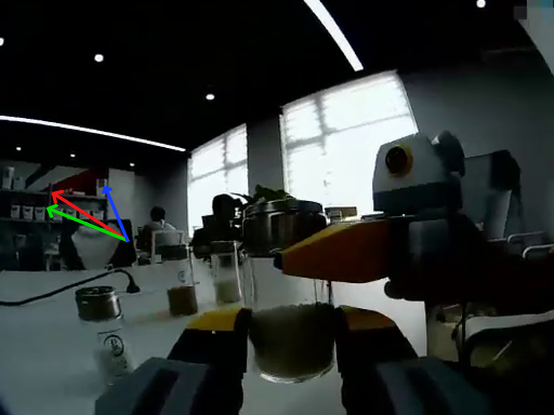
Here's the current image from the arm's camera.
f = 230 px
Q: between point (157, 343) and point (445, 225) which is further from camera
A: point (157, 343)
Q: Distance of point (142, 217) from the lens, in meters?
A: 4.58
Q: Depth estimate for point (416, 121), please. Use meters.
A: 1.98
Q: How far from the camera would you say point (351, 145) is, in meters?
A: 2.50
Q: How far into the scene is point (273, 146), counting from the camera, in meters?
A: 3.10
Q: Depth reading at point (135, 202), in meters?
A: 4.51
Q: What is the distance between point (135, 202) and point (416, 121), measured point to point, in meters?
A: 5.41
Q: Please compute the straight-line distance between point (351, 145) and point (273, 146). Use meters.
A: 1.11
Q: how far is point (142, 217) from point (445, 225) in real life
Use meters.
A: 5.51
